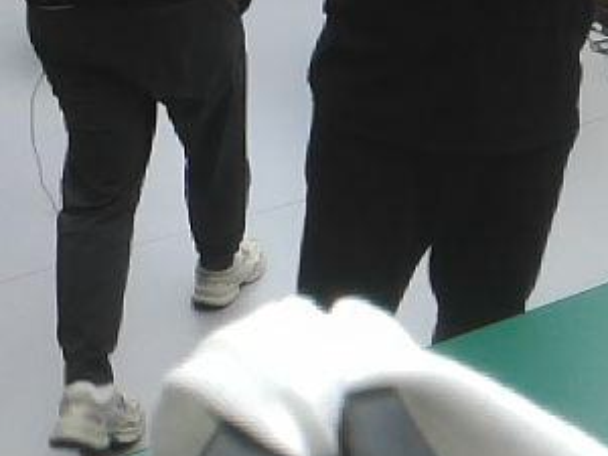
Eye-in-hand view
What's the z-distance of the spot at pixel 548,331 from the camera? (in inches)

Close to 42.2 inches.

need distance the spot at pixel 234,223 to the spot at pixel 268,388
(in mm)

The distance is about 2188 millimetres.

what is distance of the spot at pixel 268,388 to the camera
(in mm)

Roughly 105 millimetres.

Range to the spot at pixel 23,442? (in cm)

210.1 centimetres from the camera.

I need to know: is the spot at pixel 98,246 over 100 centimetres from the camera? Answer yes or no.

Yes

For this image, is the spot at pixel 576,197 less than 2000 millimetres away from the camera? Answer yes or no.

No

